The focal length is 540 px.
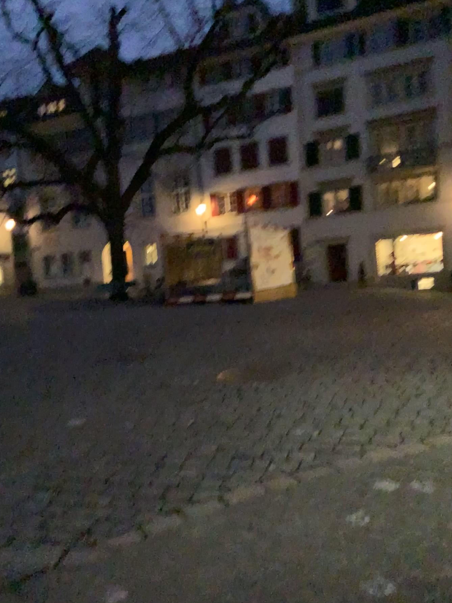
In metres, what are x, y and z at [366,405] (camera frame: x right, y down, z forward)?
(1.02, 0.76, 3.93)

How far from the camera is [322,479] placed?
8.95 feet

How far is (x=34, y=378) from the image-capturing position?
4.90 metres

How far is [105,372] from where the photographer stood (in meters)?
4.98

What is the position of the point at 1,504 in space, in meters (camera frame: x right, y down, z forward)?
(-1.15, 1.04, 2.75)

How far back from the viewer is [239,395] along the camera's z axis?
435 cm

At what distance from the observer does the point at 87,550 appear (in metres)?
2.23

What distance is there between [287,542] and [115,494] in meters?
1.05

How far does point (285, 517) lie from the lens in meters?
2.35

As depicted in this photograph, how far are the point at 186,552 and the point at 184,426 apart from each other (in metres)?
1.60

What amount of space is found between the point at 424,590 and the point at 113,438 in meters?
2.29

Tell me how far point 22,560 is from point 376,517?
1486mm

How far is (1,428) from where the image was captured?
3.83m

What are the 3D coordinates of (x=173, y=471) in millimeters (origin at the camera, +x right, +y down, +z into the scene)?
(-293, 956, 3018)

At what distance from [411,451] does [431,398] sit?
100cm

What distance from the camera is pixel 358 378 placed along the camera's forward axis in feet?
15.0

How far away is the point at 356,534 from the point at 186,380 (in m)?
2.72

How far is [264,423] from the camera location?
145 inches
